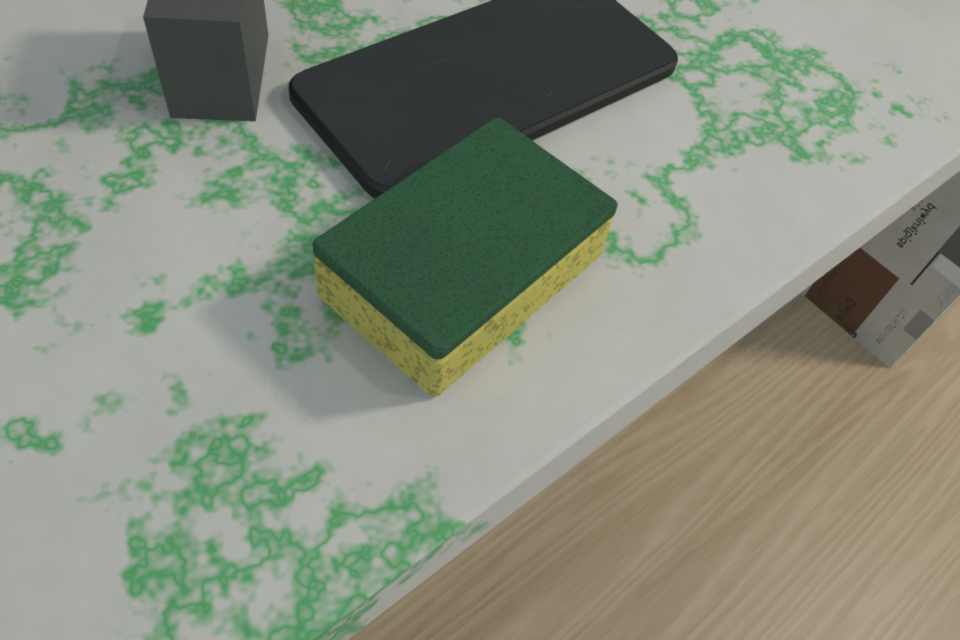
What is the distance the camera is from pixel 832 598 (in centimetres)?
93.5

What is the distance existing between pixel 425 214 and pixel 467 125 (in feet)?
0.235

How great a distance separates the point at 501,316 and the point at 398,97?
0.393 feet

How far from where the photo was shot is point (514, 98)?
347mm

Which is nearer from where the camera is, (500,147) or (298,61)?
(500,147)

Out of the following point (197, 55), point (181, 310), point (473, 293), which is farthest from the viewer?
point (197, 55)

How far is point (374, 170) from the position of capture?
12.46 inches

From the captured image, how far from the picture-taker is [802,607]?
36.47 inches

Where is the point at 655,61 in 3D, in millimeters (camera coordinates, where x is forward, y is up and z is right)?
(369, 113, 76)

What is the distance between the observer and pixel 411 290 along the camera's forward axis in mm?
261

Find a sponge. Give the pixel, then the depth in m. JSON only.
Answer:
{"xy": [462, 252], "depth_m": 0.271}

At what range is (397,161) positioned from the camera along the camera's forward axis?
320 millimetres

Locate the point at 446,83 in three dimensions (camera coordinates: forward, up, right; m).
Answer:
(0.348, 0.097, -0.014)

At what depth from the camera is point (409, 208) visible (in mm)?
279

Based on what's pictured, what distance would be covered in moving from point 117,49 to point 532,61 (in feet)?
0.570

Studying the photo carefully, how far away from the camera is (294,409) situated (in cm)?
26.7

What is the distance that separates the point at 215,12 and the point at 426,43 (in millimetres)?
94

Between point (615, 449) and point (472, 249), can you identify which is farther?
point (615, 449)
